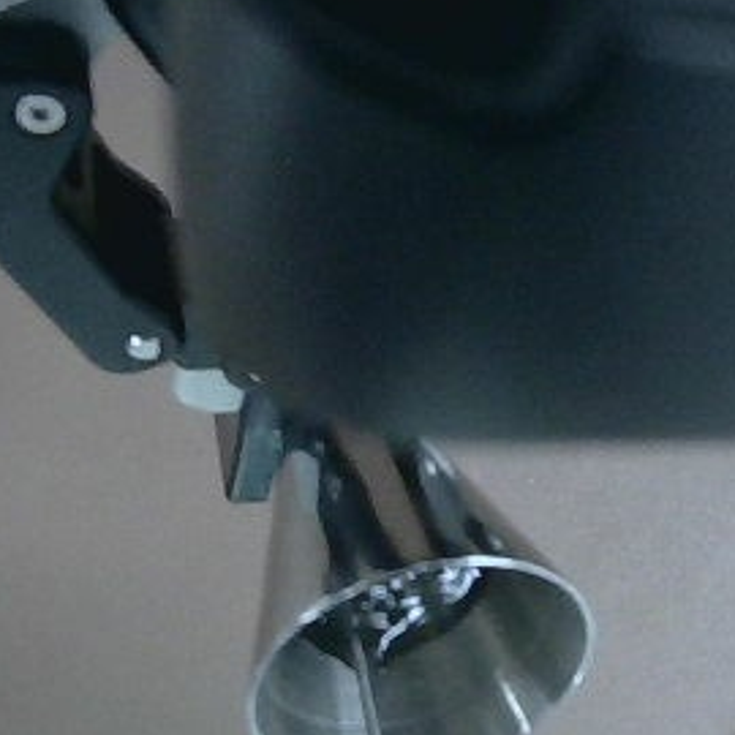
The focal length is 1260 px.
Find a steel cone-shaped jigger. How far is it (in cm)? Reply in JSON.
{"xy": [393, 553], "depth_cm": 16.5}
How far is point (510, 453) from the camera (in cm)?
43.3
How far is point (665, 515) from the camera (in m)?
0.45
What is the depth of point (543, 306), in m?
0.07
